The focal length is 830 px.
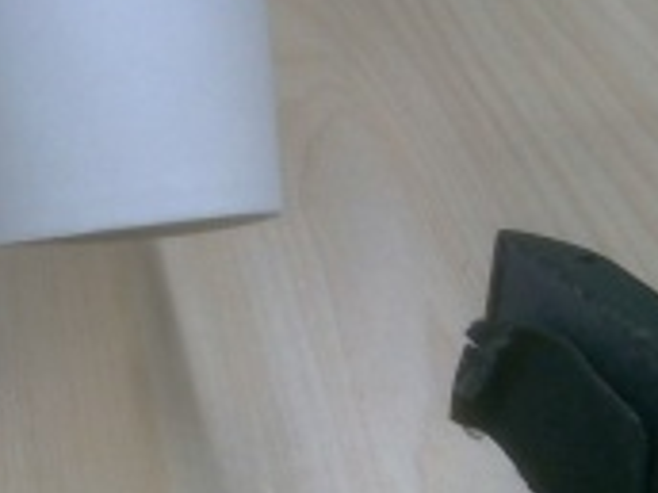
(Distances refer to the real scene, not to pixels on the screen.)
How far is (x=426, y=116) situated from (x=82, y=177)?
0.14m

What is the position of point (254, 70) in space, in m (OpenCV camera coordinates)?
(-0.012, -0.028, 0.132)

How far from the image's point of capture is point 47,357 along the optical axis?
0.594 ft

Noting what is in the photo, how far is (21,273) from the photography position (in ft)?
0.63

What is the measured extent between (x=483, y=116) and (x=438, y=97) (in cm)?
1.4

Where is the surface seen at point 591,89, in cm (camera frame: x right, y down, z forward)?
(7.4, -4.6, 26.2)

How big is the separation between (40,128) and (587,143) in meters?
0.17

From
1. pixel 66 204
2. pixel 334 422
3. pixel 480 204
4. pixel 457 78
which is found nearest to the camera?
pixel 66 204

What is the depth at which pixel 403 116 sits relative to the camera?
244mm

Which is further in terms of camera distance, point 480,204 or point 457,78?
point 457,78

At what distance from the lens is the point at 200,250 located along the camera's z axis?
8.07 inches

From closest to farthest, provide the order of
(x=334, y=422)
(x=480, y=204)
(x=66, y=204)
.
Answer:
(x=66, y=204) → (x=334, y=422) → (x=480, y=204)

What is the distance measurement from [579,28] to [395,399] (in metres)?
0.15

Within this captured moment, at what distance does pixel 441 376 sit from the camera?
19.6cm

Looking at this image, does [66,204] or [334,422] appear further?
[334,422]

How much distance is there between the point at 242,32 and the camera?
130mm

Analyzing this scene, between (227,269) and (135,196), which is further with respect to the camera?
(227,269)

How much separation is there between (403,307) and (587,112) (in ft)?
0.30

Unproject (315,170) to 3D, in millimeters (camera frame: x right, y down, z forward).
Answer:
(-4, -21, 227)

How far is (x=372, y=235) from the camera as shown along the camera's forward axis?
0.712 feet

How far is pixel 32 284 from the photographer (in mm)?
191

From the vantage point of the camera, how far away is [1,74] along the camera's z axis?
0.12 m

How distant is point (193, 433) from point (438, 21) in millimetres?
159
